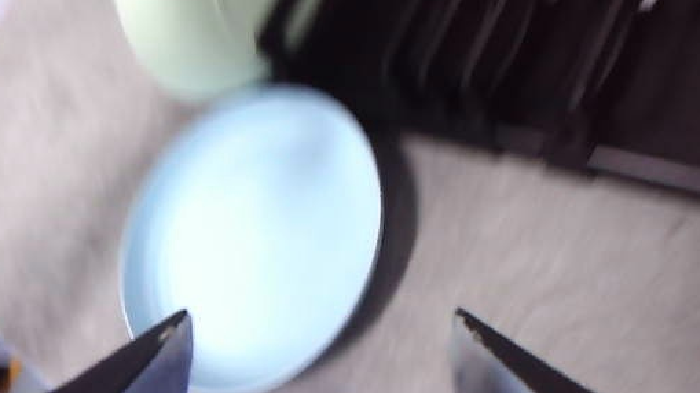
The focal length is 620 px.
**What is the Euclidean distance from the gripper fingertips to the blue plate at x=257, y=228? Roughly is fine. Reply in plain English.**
About 0.29 m.

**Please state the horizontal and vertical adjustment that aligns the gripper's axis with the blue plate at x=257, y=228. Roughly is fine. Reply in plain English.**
The gripper should go 0.04 m left and 0.09 m down.

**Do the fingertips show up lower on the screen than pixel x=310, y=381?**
No.

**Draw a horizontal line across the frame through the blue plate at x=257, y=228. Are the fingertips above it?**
No.

